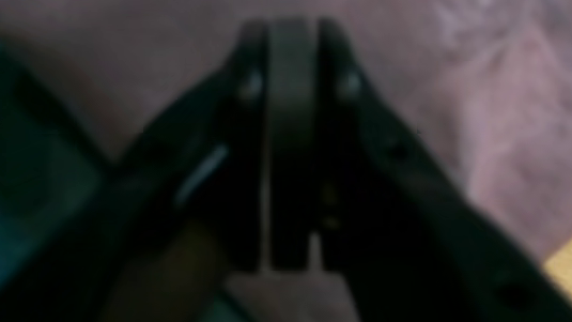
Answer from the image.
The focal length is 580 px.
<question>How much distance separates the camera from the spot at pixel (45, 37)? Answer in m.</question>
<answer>0.11 metres.</answer>
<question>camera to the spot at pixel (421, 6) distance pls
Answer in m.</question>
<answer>0.12 metres.</answer>
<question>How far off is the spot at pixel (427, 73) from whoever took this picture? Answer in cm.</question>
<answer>13 centimetres.</answer>
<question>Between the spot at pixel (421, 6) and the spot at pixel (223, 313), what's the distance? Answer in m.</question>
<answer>0.10 metres.</answer>
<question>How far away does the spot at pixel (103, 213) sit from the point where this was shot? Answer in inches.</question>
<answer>3 inches.</answer>
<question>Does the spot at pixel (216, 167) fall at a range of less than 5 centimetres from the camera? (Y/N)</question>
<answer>N.</answer>
